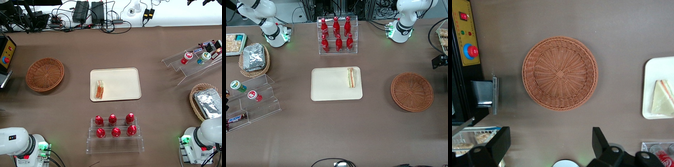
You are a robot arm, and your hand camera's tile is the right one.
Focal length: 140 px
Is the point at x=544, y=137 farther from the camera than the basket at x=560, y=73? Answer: yep
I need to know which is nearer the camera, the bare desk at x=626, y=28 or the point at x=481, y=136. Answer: That's the bare desk at x=626, y=28.
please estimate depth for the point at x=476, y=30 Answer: That's 56.6 cm.
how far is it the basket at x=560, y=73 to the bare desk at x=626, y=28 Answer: They're about 30.8 cm apart.
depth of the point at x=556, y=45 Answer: Estimated at 53.9 cm.
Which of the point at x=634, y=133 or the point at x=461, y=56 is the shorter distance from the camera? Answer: the point at x=461, y=56
